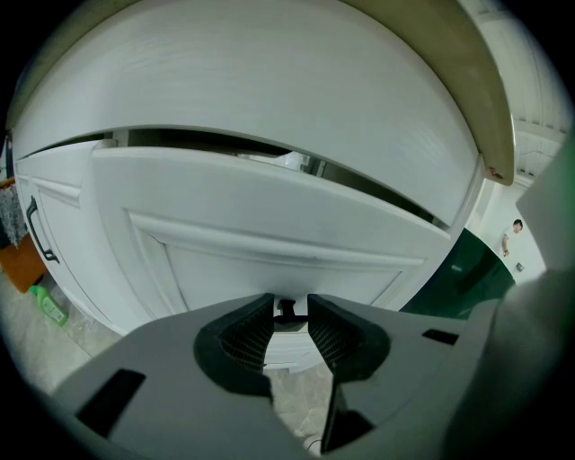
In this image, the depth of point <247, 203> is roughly 2.6 inches.
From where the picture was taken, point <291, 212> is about 2.9 inches away.
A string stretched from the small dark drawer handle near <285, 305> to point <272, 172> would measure 3.9 inches.
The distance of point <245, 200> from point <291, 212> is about 1.0 inches.
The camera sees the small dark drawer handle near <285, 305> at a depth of 4.0 inches.
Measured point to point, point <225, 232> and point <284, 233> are 1.3 inches apart.
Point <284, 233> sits 3.1 inches from the camera.
